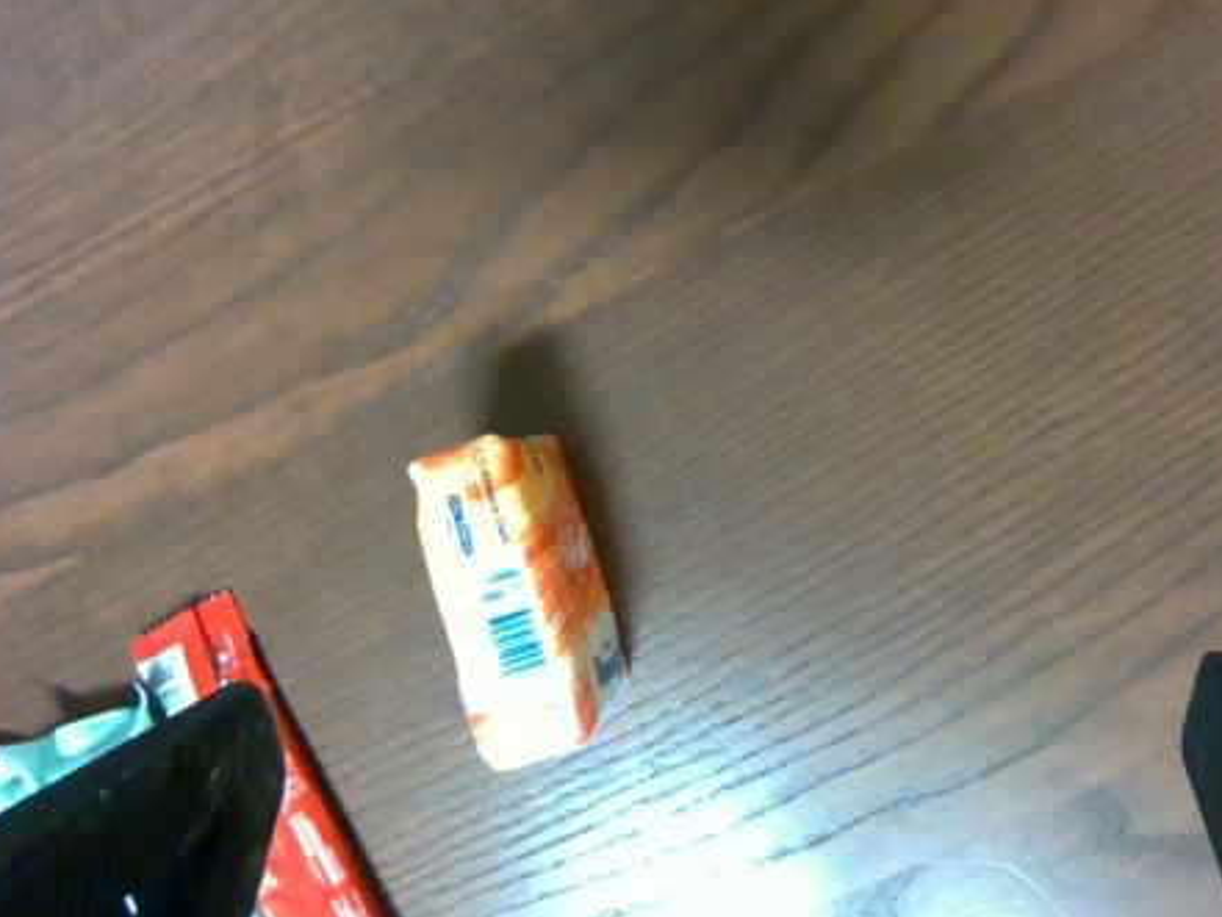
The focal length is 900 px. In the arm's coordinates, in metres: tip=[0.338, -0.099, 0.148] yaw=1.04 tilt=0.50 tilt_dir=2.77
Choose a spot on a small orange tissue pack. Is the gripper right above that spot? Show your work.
Small orange tissue pack: at (519, 588)
Going straight down, the gripper lands at: (760, 580)
Gap right in the image: about -0.053 m
Gap up in the image: about 0.003 m
Image right, in the arm's axes = (cos(yaw), sin(yaw)) = (cos(1.04), sin(1.04)) = (0.506, 0.862)
Image up, in the arm's axes = (-sin(yaw), cos(yaw)) = (-0.862, 0.506)
Move = gap right * image right + gap up * image up = -0.053 * (0.506, 0.862) + 0.003 * (-0.862, 0.506) = (-0.029, -0.044) m
New position = tip + move = (0.338, -0.099) + (-0.029, -0.044) = (0.309, -0.143) m
Distance to move = sqrt((-0.029)^2 + (-0.044)^2) = 0.053 m
Lined up (within 0.02 m)? 0.053 >= 0.02, so no
